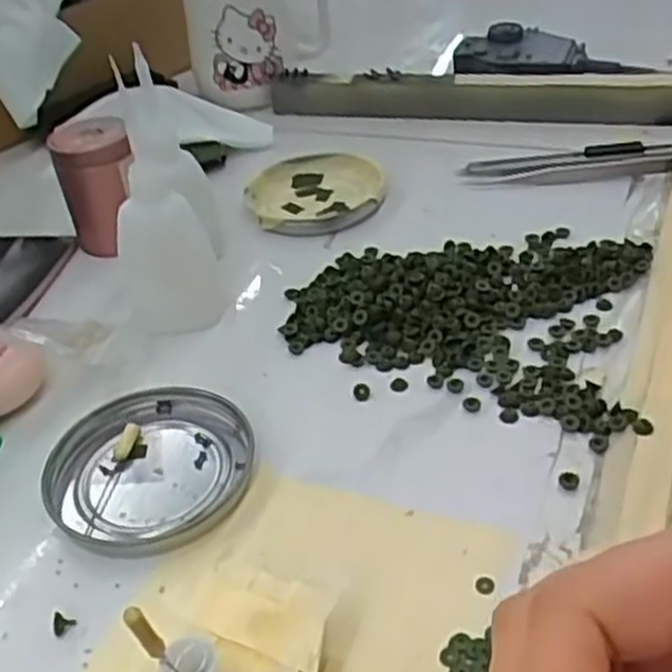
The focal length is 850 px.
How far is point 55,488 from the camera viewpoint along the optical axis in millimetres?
320

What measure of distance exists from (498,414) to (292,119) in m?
0.318

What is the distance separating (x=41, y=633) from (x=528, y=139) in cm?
39.2

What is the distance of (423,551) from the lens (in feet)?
0.953

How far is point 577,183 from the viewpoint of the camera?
47.3 centimetres

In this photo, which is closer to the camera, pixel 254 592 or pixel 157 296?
pixel 254 592

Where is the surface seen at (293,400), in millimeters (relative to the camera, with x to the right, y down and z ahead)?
(-18, 27, 358)

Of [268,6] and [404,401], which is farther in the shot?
[268,6]

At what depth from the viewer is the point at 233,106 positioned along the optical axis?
599 mm

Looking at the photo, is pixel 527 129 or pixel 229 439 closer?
pixel 229 439

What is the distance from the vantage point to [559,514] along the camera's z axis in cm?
29.8

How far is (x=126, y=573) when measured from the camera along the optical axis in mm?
296

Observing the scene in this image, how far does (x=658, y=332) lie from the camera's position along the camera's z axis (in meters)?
0.355

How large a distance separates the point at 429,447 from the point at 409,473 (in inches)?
0.67

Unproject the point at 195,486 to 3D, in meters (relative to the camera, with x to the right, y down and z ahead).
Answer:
(-0.054, 0.057, 0.324)

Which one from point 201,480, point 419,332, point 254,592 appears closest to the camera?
point 254,592

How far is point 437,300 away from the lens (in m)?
0.382

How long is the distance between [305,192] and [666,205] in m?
0.201

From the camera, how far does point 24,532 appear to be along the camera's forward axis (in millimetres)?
315

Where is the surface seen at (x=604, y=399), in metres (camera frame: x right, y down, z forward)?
(0.105, 0.025, 0.333)

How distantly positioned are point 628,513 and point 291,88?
398mm

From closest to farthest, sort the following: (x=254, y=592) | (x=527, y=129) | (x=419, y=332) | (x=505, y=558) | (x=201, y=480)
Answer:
(x=254, y=592), (x=505, y=558), (x=201, y=480), (x=419, y=332), (x=527, y=129)

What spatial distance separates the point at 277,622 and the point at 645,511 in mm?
135
